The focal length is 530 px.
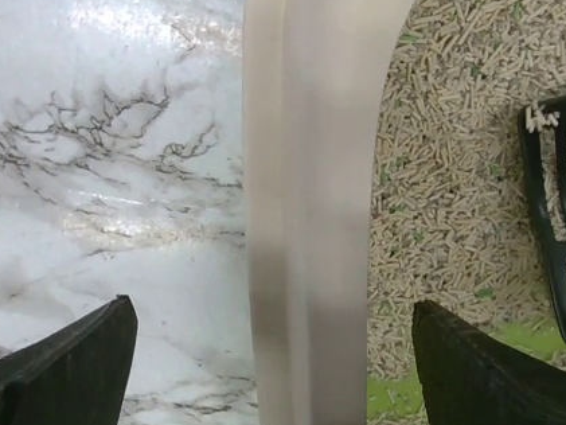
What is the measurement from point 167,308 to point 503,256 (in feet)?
0.544

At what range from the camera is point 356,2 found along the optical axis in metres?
0.099

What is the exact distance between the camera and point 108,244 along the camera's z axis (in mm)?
263

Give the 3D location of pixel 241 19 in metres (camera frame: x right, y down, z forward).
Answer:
(-0.018, -0.085, 0.238)

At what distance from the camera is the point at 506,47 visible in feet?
0.685

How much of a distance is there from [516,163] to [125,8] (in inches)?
7.30

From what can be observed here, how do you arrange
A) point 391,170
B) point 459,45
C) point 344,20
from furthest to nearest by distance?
point 391,170
point 459,45
point 344,20

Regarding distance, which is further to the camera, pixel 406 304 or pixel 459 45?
pixel 406 304

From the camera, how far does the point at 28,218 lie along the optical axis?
0.262m

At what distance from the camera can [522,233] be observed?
235mm

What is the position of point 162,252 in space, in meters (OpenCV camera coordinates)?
(-0.060, 0.020, 0.262)

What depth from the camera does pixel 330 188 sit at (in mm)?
109

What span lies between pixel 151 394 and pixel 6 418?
0.209 metres

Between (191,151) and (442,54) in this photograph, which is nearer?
(442,54)

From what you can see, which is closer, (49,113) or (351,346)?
(351,346)

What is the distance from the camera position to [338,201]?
109mm

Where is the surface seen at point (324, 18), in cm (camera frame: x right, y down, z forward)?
(0.8, -3.7, 10.3)

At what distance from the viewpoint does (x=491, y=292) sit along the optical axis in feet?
0.803

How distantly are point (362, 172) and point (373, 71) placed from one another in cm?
2.0

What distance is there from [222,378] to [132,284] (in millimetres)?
68

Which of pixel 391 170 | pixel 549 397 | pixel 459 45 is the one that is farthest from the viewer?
pixel 391 170

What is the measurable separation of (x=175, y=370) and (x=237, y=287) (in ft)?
0.191

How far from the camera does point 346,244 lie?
0.110 metres
